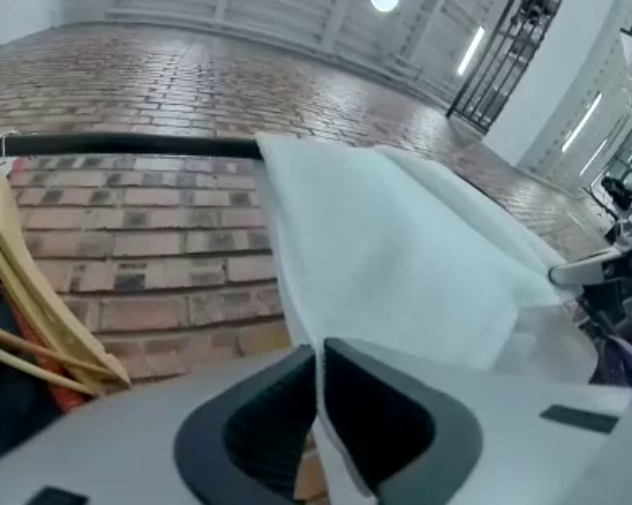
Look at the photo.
Do you see a rail anywhere? Reply YES or NO.
Answer: YES
Looking at this photo, what's the depth of pixel (x=111, y=135)? Give it in cm. Digits only.
Answer: 20
